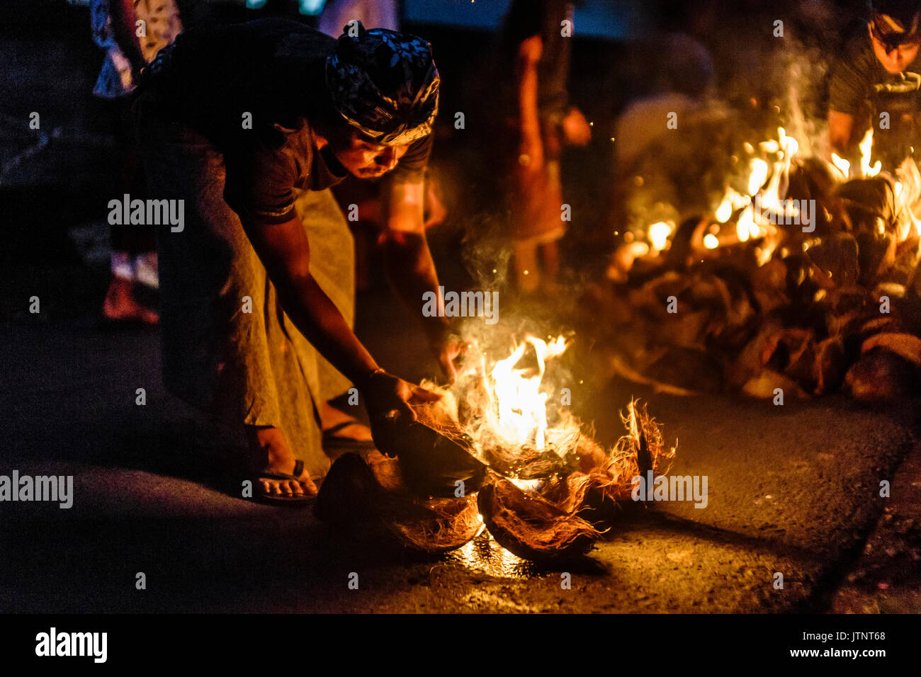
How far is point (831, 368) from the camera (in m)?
4.523
